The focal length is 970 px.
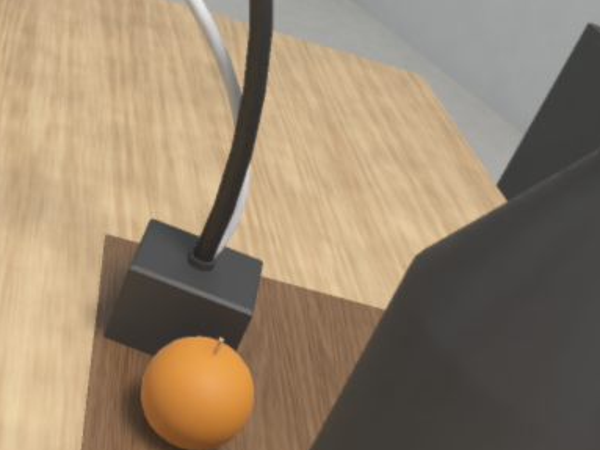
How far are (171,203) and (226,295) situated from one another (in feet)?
0.646

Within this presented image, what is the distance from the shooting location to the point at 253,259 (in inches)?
23.72

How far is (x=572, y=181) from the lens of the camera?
0.840 feet

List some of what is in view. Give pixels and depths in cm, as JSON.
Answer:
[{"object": "bottle", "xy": [508, 408], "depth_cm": 24.5}]

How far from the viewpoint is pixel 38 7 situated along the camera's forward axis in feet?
3.145

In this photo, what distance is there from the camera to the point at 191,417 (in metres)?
0.493

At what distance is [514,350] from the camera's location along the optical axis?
0.809ft

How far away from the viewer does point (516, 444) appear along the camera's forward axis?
0.248m

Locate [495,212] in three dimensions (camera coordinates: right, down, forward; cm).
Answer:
(5.3, -0.4, 27.3)

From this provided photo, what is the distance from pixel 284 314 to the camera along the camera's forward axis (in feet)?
2.192

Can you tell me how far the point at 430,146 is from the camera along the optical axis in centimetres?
104.3

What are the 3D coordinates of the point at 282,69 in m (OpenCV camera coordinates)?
(-0.019, -0.171, 1.070)
